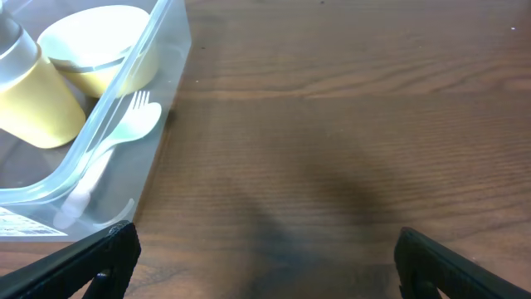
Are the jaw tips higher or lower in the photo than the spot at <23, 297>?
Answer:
Higher
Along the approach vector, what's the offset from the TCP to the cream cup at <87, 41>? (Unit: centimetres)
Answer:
26.4 centimetres
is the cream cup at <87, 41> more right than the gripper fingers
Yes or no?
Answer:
No
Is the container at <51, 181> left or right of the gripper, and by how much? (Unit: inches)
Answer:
Left: 4.3 inches
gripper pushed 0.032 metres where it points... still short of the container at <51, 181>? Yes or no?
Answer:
Yes
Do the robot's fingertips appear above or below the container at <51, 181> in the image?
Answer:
Below
